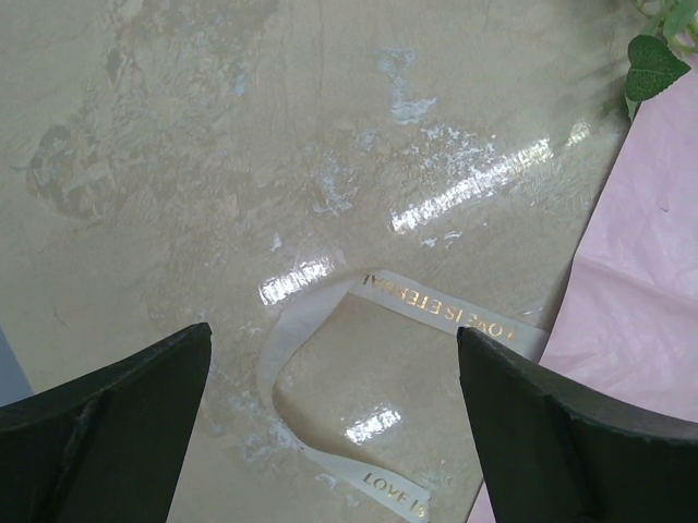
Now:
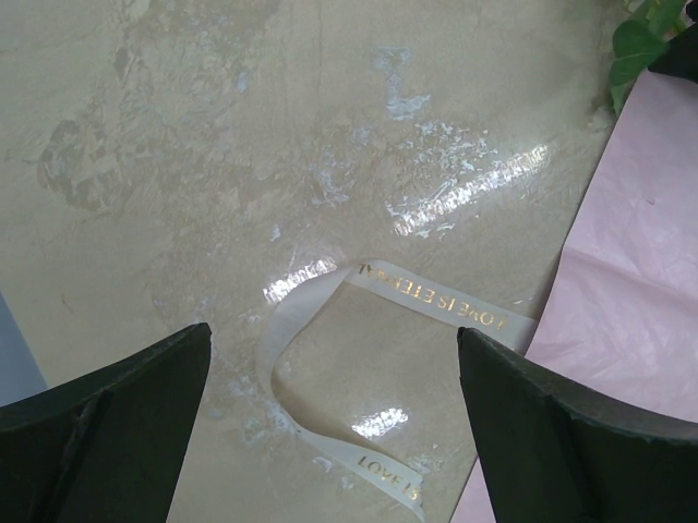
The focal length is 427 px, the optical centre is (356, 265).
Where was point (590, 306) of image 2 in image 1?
[602, 317]
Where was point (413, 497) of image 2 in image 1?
[421, 514]
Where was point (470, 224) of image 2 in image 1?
[478, 233]
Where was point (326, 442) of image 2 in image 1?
[330, 459]
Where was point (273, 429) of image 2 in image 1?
[275, 446]
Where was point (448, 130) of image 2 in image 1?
[455, 134]
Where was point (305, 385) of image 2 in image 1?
[308, 399]
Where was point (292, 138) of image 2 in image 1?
[293, 144]
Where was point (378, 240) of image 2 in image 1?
[383, 249]
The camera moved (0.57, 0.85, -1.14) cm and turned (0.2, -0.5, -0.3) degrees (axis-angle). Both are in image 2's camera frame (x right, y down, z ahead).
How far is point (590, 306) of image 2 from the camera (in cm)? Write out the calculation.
In image 1: (602, 317)
Lens distortion: small
With the camera's turn undone = (602, 317) rotated by (-0.2, 0.5, 0.3) degrees = (607, 320)
Disparity in x = 607 - 590 = 17 px
Pixels from centre = 607 - 356 = 251 px
Depth = (focal length * move right - pixels from centre * move ahead) / disparity = (427 * 0.57 - 251 * (-1.14)) / 17 = (243.39 - (-286.14)) / 17 = 529.53 / 17 = 31.1 cm
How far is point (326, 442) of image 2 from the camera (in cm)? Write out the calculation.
In image 1: (330, 459)
Lens distortion: small
With the camera's turn undone = (330, 459) rotated by (-0.2, 0.5, 0.3) degrees = (333, 461)
Disparity in y = 461 - 442 = 19 px
Pixels from centre = 461 - 265 = 196 px
Depth = (focal length * move down - pixels from centre * move ahead) / disparity = (427 * 0.85 - 196 * (-1.14)) / 19 = (362.95 - (-223.44)) / 19 = 586.39 / 19 = 30.9 cm
